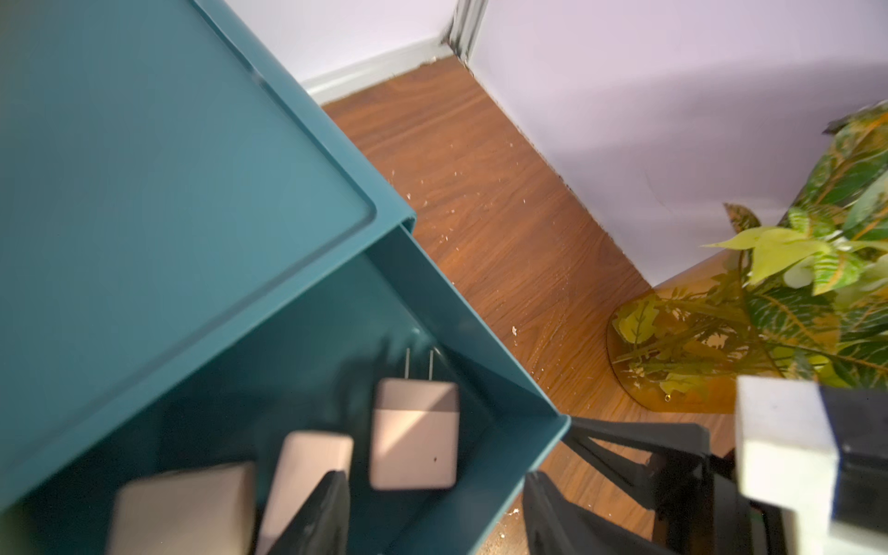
hand-frame displacement to the dark teal plastic drawer chest: Left 7.1 centimetres, up 4.6 centimetres and forward 2.7 centimetres
